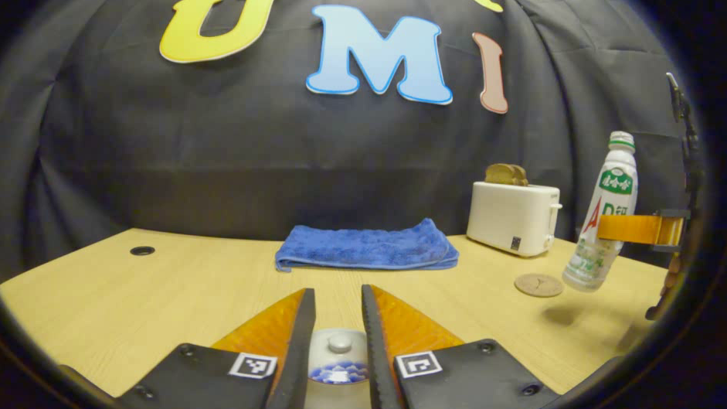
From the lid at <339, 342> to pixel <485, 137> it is 27.5 in.
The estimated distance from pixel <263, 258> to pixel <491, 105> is 29.7 in.
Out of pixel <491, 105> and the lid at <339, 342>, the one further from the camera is pixel <491, 105>.
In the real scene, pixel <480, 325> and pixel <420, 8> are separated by 34.3 in, point to point.
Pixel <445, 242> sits 19.1 in from the camera.
